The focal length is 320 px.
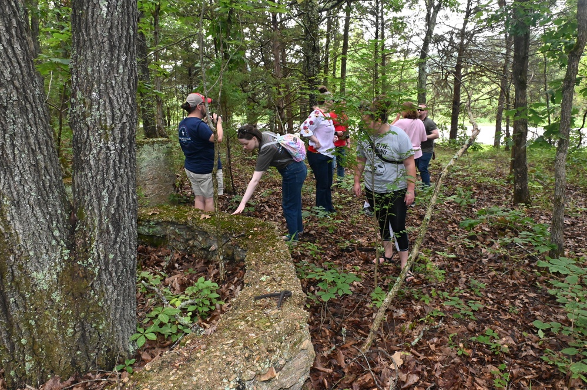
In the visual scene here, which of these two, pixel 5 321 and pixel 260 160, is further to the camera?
pixel 260 160

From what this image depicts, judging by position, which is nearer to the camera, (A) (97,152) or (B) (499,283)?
(A) (97,152)

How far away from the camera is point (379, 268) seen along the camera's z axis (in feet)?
14.4

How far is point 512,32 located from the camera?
16.6 ft

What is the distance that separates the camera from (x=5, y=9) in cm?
188

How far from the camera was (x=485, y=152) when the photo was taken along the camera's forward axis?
42.5ft

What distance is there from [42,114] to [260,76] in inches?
234

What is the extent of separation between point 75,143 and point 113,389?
1612 millimetres

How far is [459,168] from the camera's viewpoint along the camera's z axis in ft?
33.1

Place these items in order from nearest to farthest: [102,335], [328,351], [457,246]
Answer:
1. [102,335]
2. [328,351]
3. [457,246]

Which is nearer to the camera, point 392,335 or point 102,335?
point 102,335

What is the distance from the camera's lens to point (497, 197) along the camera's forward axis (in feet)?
23.2

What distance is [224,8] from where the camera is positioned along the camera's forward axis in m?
3.54

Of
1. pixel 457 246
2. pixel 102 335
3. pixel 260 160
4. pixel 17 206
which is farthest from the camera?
pixel 457 246

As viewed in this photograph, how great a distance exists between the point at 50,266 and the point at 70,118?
101 centimetres

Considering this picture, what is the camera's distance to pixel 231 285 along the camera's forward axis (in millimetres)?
3422

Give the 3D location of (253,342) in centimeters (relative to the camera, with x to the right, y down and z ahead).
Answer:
(-28, 102, 224)

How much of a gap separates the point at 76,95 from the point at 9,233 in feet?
3.20

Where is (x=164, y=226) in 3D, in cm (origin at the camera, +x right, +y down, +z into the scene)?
(-171, 42, 428)

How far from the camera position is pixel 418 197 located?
231 inches

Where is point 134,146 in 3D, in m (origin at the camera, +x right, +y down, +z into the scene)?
(-1.18, -0.36, 2.42)

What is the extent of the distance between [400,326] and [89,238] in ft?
9.80

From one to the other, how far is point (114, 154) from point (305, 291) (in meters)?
2.53
